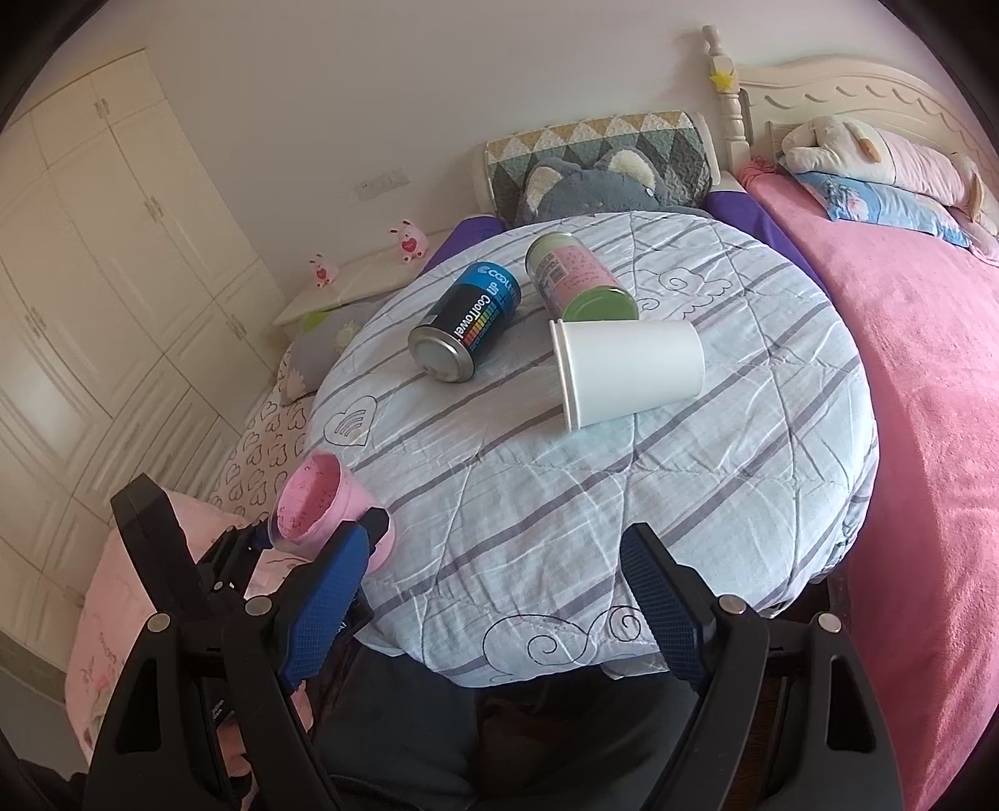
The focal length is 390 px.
If I tell someone standing where the camera is to look right of the pink cup at pixel (320,496) to find the white paper cup at pixel (615,367), is that correct advice?
=> Yes
If I put my fingers on the left side of the white paper cup at pixel (615,367), from the camera's view, are they between the white paper cup at pixel (615,367) and the pink cup at pixel (320,496)?
=> Yes
